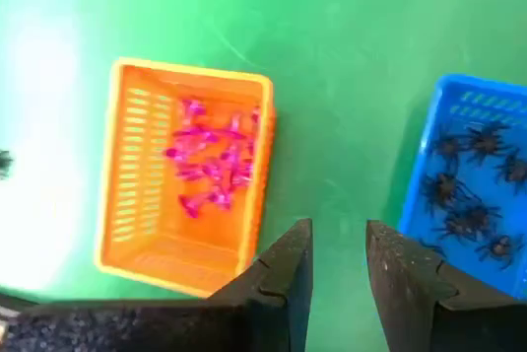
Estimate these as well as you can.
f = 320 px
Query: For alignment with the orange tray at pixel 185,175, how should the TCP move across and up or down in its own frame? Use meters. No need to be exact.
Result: left by 0.12 m, then down by 0.03 m
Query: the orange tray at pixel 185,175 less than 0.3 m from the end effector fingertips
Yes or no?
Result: yes
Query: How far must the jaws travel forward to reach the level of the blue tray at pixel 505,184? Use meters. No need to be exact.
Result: about 0.12 m
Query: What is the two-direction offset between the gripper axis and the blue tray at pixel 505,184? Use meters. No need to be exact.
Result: right by 0.13 m, then down by 0.03 m
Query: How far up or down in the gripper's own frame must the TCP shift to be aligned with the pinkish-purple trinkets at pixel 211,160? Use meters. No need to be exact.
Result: down by 0.02 m
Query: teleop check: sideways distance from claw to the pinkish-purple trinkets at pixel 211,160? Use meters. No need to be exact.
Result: left by 0.09 m
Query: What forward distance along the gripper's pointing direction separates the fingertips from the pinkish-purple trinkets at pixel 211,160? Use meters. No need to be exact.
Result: about 0.16 m
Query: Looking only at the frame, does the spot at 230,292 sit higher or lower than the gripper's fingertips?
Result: lower
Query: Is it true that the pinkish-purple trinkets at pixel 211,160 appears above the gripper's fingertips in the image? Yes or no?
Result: yes
